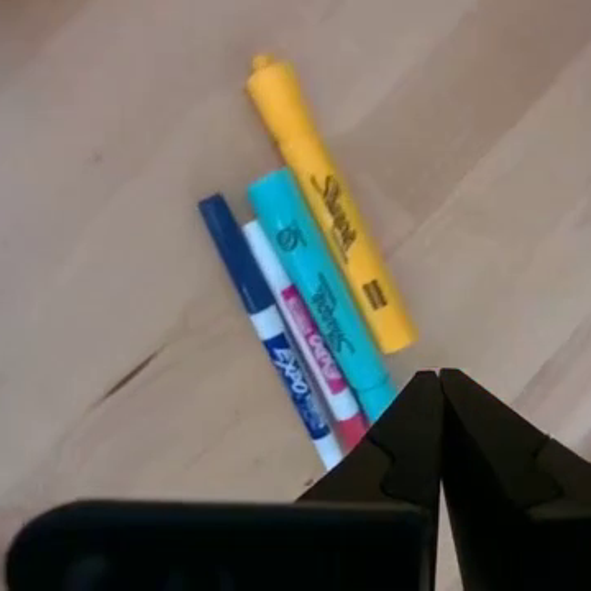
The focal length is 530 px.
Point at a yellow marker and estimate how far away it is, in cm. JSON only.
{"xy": [273, 87], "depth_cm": 18.7}
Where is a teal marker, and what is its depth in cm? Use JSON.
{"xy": [276, 199], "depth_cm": 19.4}
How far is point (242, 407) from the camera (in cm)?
22.0
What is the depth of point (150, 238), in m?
0.20
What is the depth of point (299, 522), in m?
0.04
